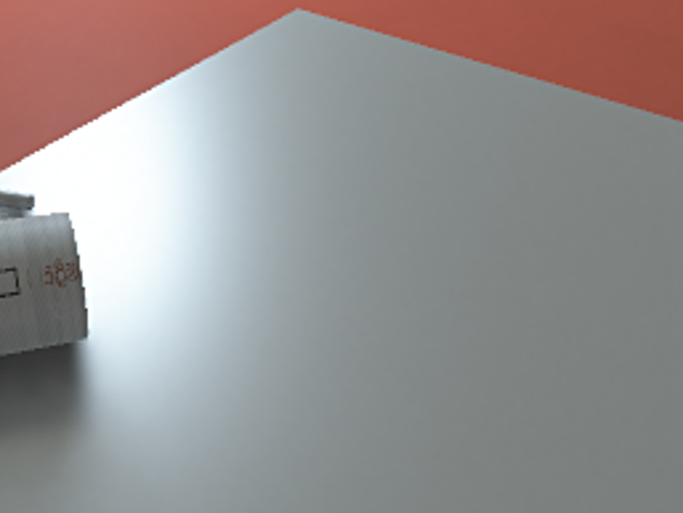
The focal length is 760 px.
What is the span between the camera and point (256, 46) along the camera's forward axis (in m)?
0.336

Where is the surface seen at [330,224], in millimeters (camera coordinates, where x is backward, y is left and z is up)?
(-244, 4, 10)

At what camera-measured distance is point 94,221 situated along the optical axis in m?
0.228

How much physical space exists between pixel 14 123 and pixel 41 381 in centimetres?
13.1

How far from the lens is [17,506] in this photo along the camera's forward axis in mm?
155

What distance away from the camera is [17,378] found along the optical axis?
0.588ft

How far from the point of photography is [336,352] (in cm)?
20.4

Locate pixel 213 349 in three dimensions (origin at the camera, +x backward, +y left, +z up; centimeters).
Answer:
(-19.7, 3.3, -2.4)

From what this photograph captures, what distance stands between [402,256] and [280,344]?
5.3 centimetres

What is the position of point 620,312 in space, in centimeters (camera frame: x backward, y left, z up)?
(-23.2, -7.2, -1.4)

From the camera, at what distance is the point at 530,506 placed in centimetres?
18.0

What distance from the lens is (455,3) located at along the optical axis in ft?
1.319

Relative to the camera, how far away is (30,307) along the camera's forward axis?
16.7cm

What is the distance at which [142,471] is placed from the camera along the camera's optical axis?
0.549 ft
